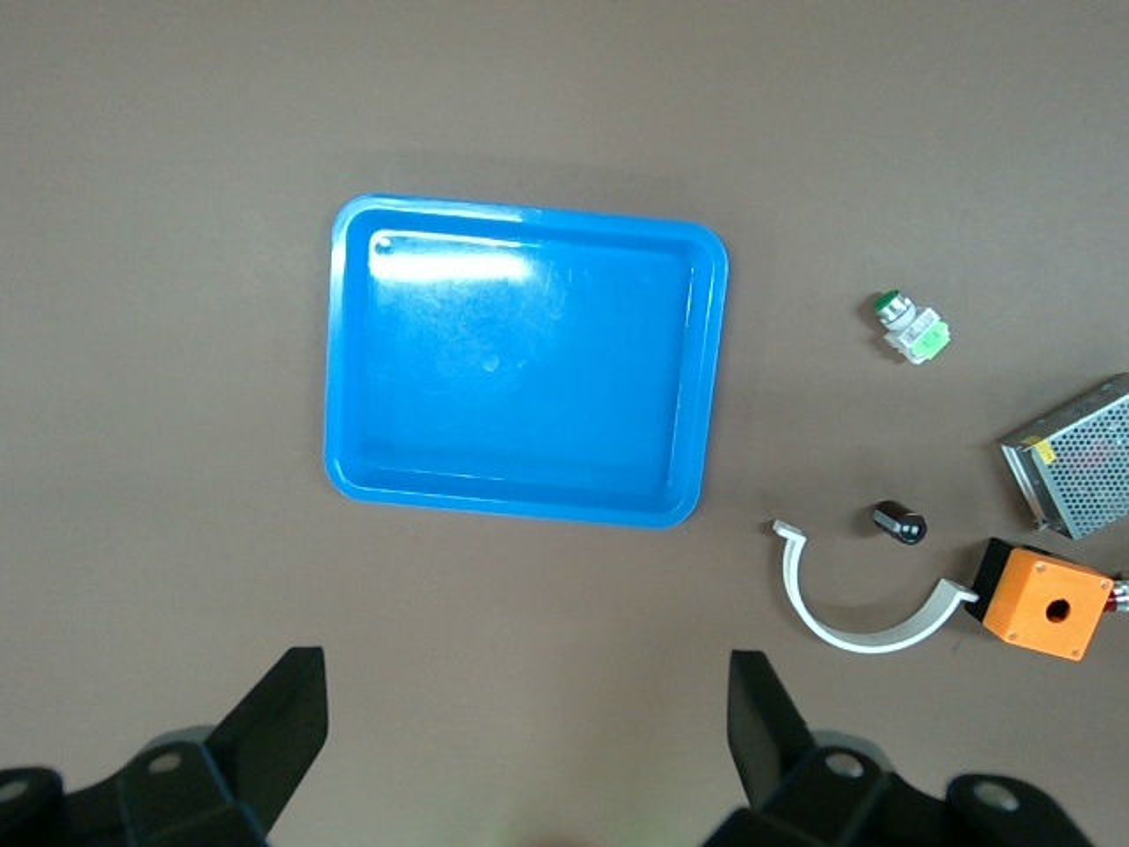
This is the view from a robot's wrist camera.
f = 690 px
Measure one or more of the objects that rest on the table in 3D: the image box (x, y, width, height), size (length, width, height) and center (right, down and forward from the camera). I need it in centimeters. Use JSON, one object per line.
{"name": "green and white connector", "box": [873, 289, 78, 76], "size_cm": [6.5, 4.1, 3.0], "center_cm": [29.4, -8.5, 58.8]}
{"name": "black cylindrical part", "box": [873, 501, 55, 44], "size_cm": [2.9, 2.8, 4.8], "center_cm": [29.7, 8.8, 60.7]}
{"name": "blue plastic tray", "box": [325, 196, 402, 332], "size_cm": [32.9, 26.0, 2.7], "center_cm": [-3.8, -5.1, 60.0]}

